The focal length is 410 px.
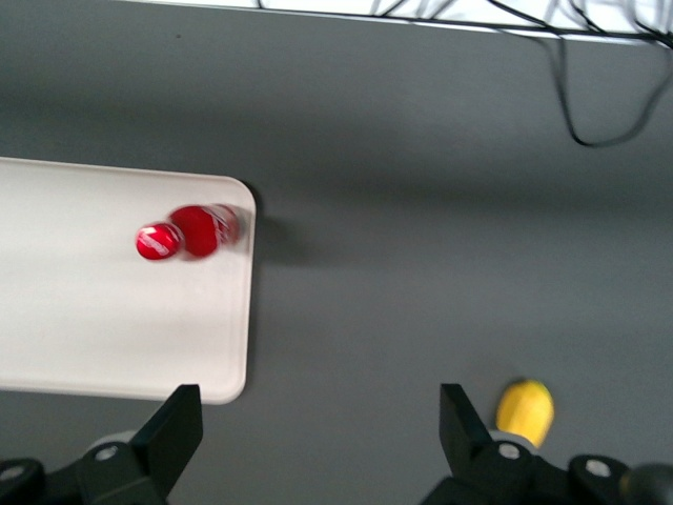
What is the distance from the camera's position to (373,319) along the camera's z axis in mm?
490

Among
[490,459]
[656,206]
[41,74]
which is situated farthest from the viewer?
[656,206]

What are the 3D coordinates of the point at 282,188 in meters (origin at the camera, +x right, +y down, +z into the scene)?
(-0.068, -0.074, 0.467)

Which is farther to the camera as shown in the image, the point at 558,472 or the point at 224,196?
the point at 224,196

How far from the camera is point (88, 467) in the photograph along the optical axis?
0.307ft

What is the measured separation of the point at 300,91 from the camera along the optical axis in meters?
0.46

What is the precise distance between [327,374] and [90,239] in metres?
0.32

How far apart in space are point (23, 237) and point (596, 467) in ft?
1.86

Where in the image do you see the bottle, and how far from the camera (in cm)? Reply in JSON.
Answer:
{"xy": [189, 234], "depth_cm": 33.2}

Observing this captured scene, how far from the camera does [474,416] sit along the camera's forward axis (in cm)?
11.1

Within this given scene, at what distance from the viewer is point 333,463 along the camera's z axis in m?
0.51

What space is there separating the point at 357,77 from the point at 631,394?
20.62 inches

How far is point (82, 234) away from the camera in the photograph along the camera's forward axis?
18.28 inches

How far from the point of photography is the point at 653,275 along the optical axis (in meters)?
0.50

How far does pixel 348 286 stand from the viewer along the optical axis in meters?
0.48

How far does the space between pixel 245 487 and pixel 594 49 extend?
676 mm

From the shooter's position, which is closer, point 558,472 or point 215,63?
point 558,472

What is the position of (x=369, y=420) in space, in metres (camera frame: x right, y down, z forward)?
(0.035, 0.209, 0.505)
